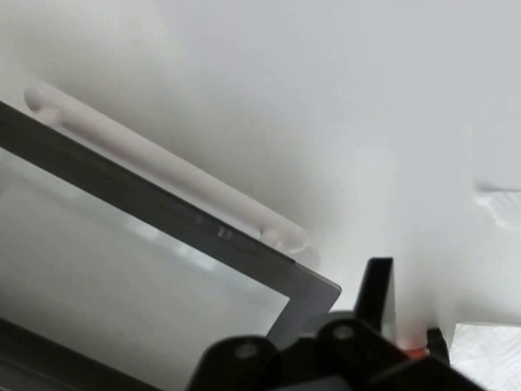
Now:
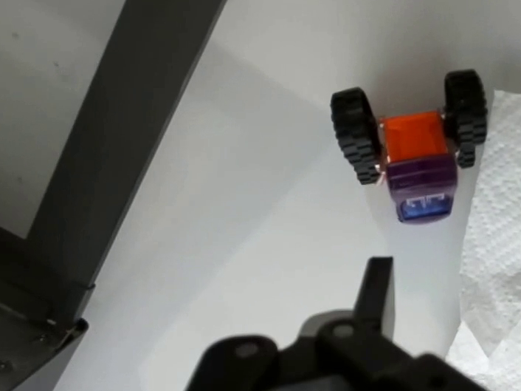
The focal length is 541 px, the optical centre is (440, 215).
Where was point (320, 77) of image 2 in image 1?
hidden
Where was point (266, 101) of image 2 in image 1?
hidden
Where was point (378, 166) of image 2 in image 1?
hidden
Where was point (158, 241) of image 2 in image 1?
out of view
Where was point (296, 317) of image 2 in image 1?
out of view
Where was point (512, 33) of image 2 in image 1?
[466, 286]
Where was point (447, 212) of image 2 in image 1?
out of view
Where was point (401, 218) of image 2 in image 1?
out of view
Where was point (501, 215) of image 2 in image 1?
hidden
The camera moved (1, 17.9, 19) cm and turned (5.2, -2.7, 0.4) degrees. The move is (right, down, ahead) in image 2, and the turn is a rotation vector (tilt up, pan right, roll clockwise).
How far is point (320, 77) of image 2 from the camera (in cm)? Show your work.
Same point in image 1: hidden, so can't triangulate
Estimated depth ≈ 23.9 cm
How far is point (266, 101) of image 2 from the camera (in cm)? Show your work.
Same point in image 1: hidden, so can't triangulate
Estimated depth ≈ 23.9 cm
